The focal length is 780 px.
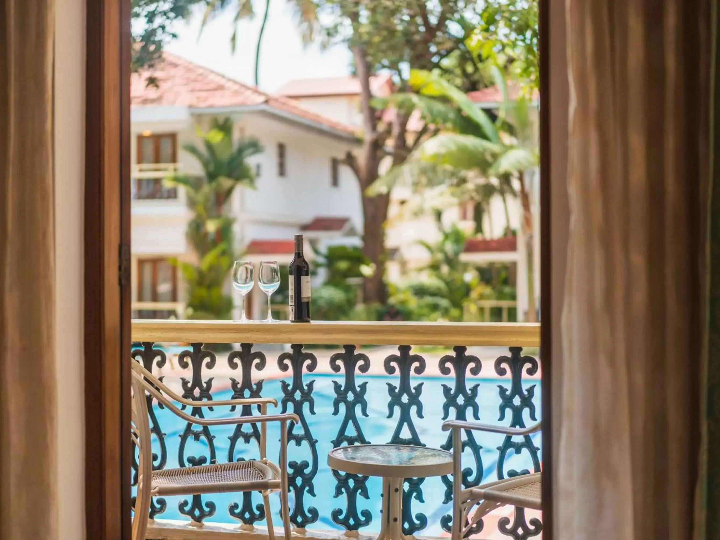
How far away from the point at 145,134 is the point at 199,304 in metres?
4.86

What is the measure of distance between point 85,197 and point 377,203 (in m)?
16.9

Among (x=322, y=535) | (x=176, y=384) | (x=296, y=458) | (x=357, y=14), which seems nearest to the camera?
(x=322, y=535)

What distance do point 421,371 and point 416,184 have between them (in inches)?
583

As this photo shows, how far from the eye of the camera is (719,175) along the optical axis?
5.18ft

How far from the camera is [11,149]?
2072 millimetres

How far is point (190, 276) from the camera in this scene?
17.4 metres

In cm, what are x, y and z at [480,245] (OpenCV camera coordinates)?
(281, -58, 1828)

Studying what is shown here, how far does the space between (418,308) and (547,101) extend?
16530 millimetres

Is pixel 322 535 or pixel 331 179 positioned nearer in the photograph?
pixel 322 535

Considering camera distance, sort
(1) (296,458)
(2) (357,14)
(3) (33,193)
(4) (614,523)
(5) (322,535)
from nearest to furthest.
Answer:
1. (4) (614,523)
2. (3) (33,193)
3. (5) (322,535)
4. (1) (296,458)
5. (2) (357,14)

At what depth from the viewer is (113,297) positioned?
7.49 feet

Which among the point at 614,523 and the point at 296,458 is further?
the point at 296,458

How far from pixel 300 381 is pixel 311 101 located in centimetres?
1956

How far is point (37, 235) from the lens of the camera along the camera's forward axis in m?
2.06

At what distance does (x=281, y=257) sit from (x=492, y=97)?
6.76 m

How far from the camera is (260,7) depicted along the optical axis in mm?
18014

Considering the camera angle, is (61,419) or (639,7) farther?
(61,419)

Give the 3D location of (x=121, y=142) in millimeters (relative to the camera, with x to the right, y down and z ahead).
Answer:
(-719, -383, 2341)

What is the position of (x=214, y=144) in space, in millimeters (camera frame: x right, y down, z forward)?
(-3423, -2957, 18293)

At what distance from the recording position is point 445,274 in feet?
60.0

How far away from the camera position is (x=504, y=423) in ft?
35.2

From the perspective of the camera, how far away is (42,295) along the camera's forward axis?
6.75ft
